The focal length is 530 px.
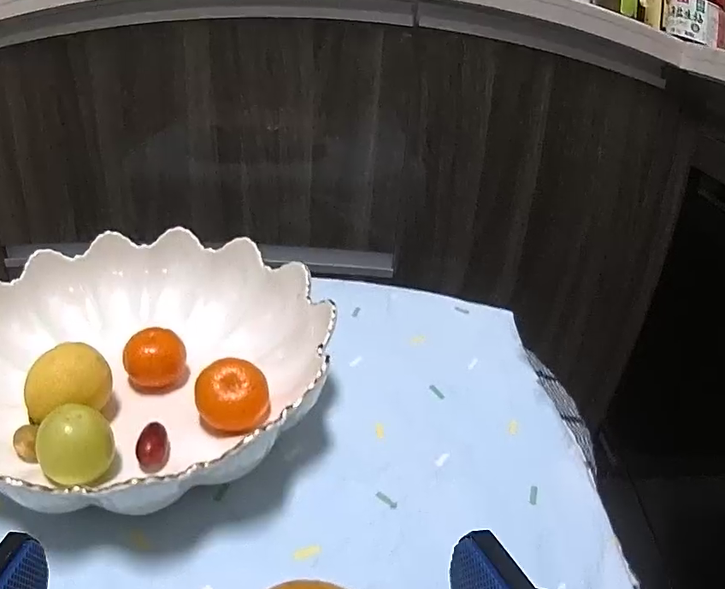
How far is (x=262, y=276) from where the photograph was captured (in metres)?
0.41

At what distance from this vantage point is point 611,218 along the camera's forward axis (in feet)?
2.31

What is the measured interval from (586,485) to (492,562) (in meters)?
0.25

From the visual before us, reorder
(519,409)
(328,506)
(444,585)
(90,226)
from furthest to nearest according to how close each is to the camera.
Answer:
(90,226)
(519,409)
(328,506)
(444,585)

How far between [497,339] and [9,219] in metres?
0.67

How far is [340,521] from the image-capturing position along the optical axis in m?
0.28

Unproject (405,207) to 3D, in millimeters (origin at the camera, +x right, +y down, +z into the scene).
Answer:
(59, -115, 691)

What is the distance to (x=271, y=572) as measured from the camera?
0.24m

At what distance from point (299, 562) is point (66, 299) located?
293 mm

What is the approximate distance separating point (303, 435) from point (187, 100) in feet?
1.52

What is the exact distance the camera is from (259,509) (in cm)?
27.6

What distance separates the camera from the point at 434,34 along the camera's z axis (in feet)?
1.92

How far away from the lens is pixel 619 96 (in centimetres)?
61.9

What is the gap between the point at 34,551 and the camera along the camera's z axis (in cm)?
8.4

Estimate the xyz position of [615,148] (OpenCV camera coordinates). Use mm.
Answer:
(354, -210, 653)

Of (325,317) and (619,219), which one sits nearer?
(325,317)

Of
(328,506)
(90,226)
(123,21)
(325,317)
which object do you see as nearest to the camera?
(328,506)

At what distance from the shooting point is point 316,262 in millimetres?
716

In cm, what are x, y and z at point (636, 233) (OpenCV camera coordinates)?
(41.3, -10.4, 71.4)

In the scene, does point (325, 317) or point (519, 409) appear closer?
point (325, 317)

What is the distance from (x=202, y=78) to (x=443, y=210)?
347mm

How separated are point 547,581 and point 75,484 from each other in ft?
0.89

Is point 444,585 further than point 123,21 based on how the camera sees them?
No
